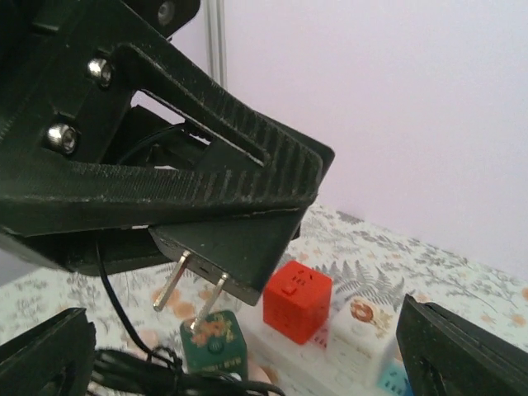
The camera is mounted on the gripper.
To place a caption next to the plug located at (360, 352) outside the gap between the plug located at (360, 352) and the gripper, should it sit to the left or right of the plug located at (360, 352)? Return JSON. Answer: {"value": "right"}
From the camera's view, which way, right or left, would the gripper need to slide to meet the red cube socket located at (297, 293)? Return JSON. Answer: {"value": "right"}
